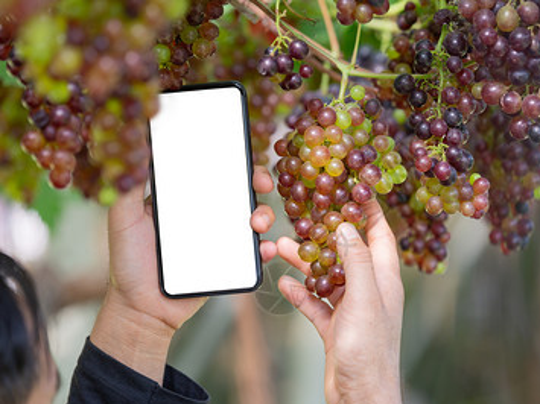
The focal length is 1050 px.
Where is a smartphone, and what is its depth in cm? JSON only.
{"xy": [204, 192], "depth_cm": 72.7}
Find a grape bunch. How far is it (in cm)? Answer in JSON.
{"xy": [333, 176], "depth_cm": 69.8}
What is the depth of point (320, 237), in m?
0.70
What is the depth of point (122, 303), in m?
0.80
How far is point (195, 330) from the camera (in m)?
1.08
